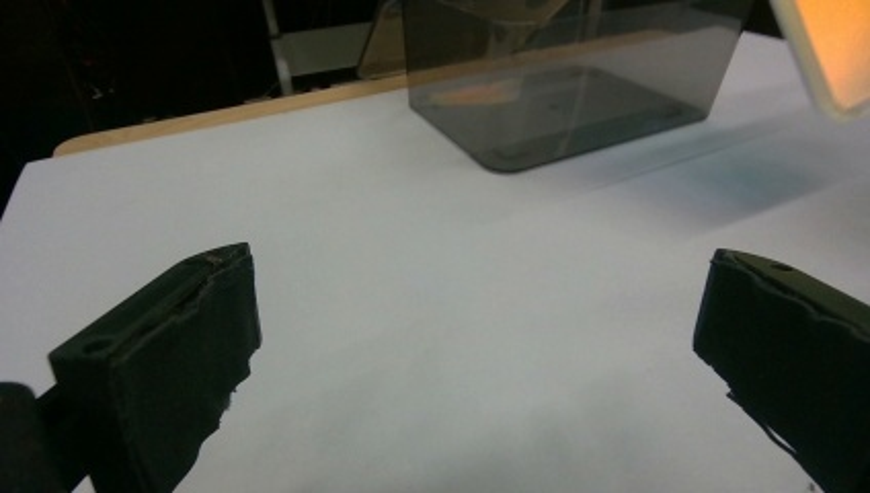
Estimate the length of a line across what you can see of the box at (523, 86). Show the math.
Physical span ≈ 25.5 cm
Endpoints: (409, 86), (719, 86)
Span in pixels = 719 - 409 = 310 px
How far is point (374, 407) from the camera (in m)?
0.18
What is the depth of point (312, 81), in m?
1.70
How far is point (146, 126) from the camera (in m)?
0.44
